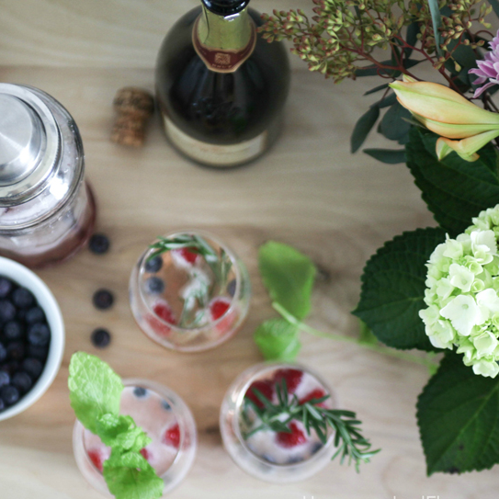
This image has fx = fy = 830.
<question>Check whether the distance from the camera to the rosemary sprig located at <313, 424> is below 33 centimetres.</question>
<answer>No.</answer>
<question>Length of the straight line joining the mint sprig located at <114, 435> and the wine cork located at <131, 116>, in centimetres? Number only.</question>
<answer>25.2</answer>
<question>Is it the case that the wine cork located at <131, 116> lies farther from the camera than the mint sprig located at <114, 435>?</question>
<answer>Yes.</answer>
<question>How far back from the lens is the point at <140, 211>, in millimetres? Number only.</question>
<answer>657</answer>
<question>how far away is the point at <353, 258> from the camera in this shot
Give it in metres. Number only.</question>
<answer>0.658</answer>
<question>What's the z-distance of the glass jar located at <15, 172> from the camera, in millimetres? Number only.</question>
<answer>511</answer>
